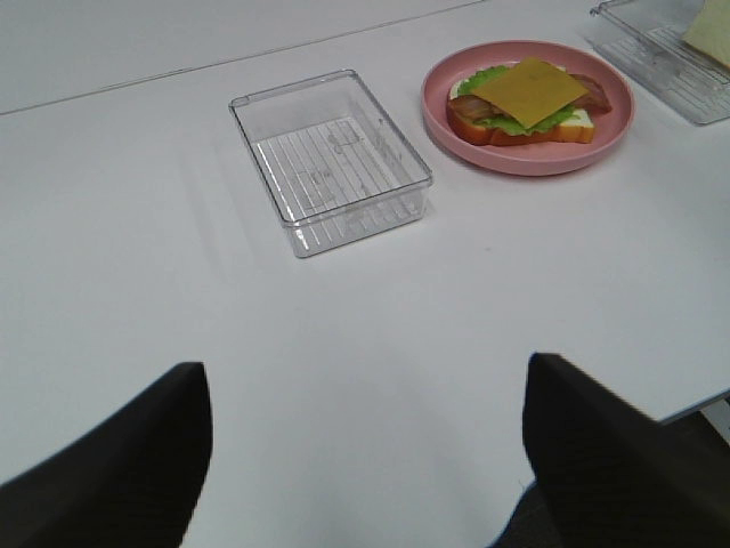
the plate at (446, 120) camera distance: 59 cm.
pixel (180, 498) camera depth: 10 cm.
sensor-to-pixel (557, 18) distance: 73 cm.
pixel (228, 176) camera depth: 55 cm.
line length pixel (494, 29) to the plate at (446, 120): 21 cm.
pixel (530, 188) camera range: 53 cm.
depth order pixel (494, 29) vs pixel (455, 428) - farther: Pixel (494, 29).
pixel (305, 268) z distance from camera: 47 cm.
